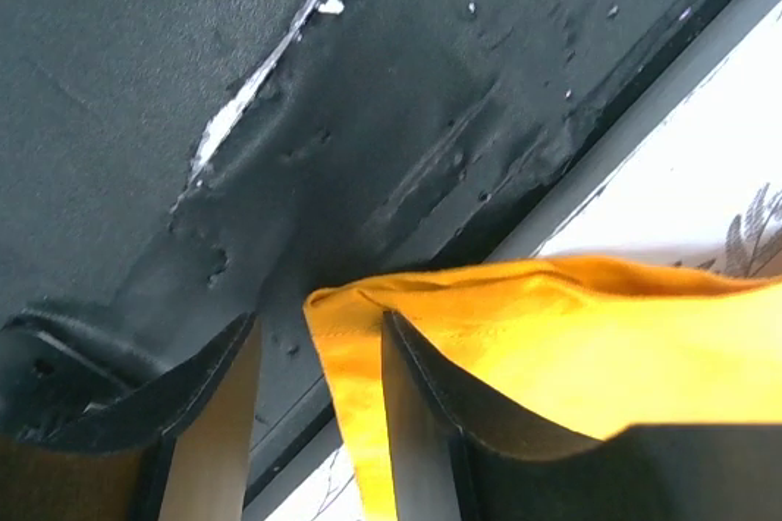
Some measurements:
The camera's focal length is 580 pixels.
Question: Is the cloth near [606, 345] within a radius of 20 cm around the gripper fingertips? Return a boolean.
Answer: True

